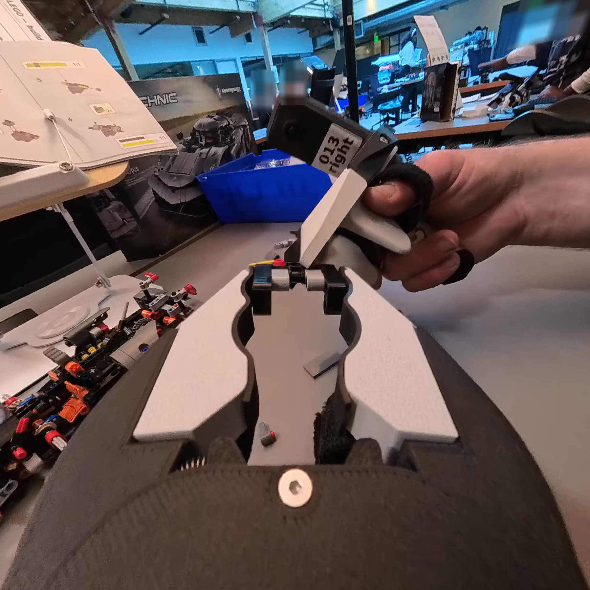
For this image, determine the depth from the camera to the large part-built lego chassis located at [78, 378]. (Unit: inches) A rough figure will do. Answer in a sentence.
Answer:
The camera sees the large part-built lego chassis located at [78, 378] at a depth of 9 inches.
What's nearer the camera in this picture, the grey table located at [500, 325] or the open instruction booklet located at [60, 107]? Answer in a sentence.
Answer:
Weighing the grey table located at [500, 325] against the open instruction booklet located at [60, 107] for camera distance, the nearer is the grey table.
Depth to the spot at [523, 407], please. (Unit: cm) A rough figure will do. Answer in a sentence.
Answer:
The spot at [523, 407] appears at a camera distance of 17 centimeters.
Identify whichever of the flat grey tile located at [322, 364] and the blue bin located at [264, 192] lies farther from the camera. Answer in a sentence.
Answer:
Between the flat grey tile located at [322, 364] and the blue bin located at [264, 192], the more distant from the lens is the blue bin.
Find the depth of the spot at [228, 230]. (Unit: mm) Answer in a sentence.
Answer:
From the lens, the spot at [228, 230] is about 567 millimeters away.
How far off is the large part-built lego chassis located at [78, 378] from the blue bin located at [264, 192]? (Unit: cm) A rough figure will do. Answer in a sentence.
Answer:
Between the blue bin located at [264, 192] and the large part-built lego chassis located at [78, 378], the distance is 40 centimeters.
